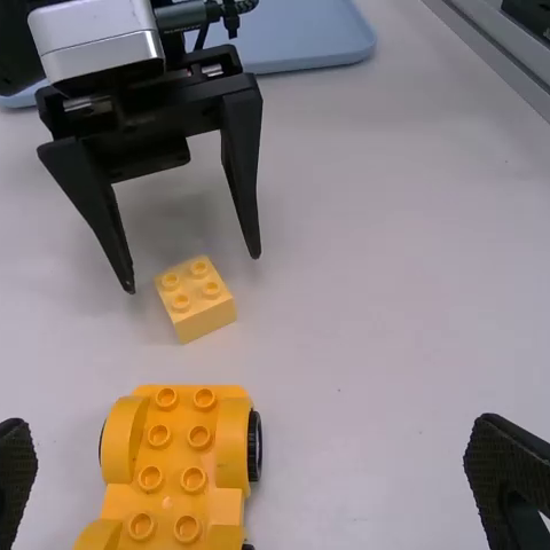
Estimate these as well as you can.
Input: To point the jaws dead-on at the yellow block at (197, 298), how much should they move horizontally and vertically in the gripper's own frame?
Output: 0.027 meters left, 0.035 meters down
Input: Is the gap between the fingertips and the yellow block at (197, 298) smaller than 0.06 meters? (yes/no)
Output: no
